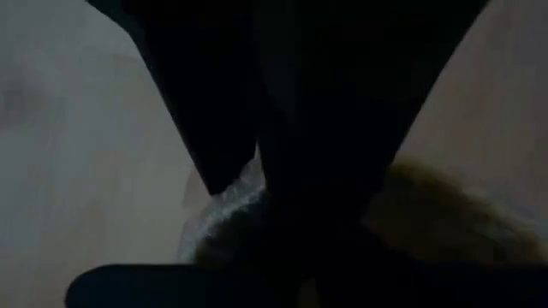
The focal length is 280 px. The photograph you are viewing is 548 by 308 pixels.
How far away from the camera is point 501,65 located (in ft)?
0.466

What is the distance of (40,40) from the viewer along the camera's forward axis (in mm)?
161

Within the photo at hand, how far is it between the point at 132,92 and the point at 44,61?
5.7cm

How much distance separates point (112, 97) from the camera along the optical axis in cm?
15.9

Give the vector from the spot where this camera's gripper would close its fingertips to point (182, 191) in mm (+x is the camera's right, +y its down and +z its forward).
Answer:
(-63, 2, 51)

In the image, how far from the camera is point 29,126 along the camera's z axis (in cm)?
16.3

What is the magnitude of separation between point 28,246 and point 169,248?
88mm

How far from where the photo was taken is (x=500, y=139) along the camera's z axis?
0.475 ft

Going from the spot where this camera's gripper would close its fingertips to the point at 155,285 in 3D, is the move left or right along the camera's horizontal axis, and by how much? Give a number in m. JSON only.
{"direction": "left", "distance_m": 0.026}

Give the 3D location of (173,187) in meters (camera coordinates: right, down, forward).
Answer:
(-0.058, 0.019, 0.160)

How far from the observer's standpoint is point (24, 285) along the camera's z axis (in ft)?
0.556

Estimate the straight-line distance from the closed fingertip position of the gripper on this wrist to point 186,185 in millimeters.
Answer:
79

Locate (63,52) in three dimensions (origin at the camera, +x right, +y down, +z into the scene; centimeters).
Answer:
(-12.3, -6.0, 16.0)

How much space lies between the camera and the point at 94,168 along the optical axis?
0.162m

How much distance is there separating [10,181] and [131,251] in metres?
0.084

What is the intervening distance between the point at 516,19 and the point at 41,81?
26.2 cm

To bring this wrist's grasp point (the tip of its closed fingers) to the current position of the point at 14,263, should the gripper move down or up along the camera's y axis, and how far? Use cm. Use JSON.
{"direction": "down", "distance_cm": 4.8}

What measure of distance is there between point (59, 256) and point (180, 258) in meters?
0.075

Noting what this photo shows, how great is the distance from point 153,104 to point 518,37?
197 mm

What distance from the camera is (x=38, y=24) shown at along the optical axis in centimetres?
16.1

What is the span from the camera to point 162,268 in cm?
3.4

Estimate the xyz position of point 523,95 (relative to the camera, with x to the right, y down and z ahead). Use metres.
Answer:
(0.129, -0.031, 0.142)
